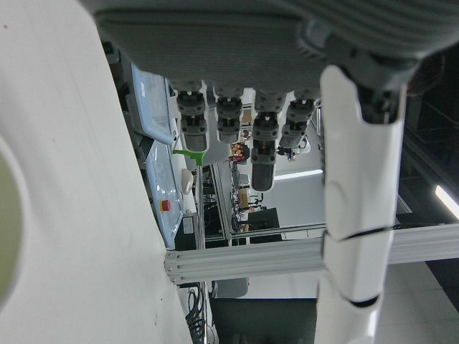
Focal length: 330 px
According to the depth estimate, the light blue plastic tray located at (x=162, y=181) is 895 mm from the camera.
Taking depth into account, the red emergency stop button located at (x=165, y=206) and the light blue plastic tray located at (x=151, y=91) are 300 mm apart.
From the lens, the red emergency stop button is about 840 mm away.
